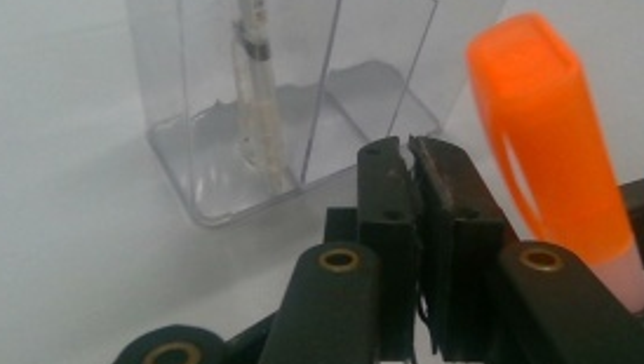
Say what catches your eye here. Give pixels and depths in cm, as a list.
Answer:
- white pen (250, 57): 13.8 cm

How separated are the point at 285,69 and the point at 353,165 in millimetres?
82

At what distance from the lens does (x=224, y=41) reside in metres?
0.129

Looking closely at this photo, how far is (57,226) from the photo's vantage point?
0.614 ft

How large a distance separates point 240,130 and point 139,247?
0.061 meters

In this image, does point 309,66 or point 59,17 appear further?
point 59,17

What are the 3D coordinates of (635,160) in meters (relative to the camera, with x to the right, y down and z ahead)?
(0.163, -0.011, 0.254)

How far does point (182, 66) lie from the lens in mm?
134

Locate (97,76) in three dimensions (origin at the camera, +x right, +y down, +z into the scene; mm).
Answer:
(-101, -48, 237)

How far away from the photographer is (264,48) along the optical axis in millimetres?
138

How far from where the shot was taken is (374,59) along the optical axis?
6.67 inches

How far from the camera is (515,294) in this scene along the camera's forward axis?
63 millimetres

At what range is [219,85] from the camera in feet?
0.463

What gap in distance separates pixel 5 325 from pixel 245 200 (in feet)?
0.276

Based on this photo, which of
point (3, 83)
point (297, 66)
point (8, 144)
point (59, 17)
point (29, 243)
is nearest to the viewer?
point (297, 66)

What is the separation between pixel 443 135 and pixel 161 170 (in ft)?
0.425

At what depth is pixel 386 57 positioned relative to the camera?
0.561 ft

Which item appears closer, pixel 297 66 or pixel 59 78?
pixel 297 66
